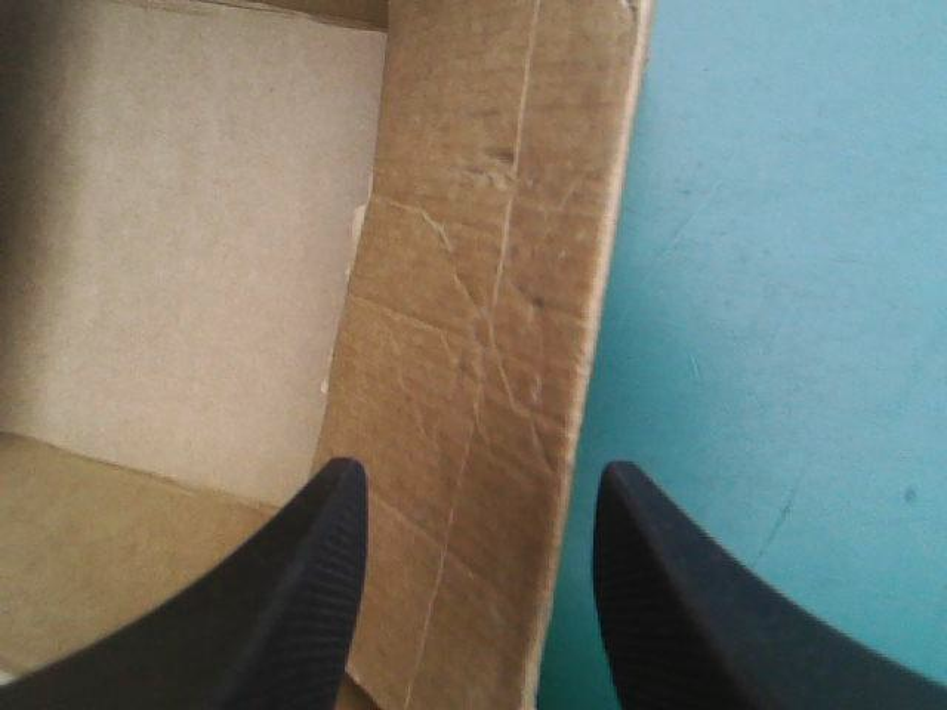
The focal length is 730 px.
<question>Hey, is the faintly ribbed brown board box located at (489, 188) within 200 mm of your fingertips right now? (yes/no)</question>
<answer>yes</answer>
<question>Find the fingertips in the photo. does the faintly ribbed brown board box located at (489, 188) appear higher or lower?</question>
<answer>higher</answer>
